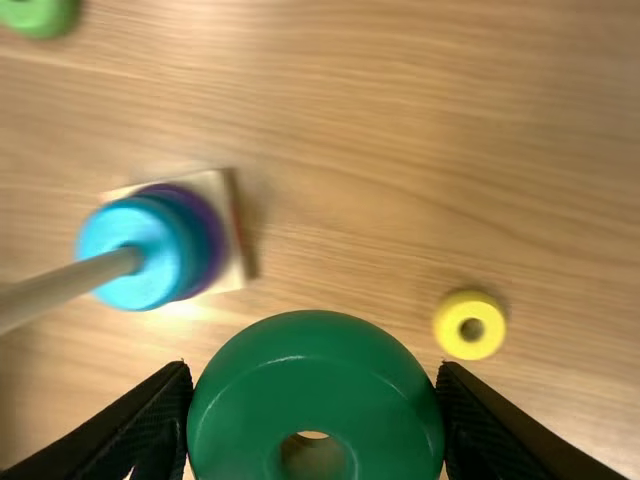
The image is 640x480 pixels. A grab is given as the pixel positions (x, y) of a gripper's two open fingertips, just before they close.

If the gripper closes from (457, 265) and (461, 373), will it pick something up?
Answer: Yes

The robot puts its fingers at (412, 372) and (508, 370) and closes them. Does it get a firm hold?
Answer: No

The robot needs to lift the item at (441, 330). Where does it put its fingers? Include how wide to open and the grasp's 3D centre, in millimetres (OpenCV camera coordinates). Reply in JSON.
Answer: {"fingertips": [[426, 348], [505, 291]], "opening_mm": 69, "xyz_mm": [109, 57, 279]}

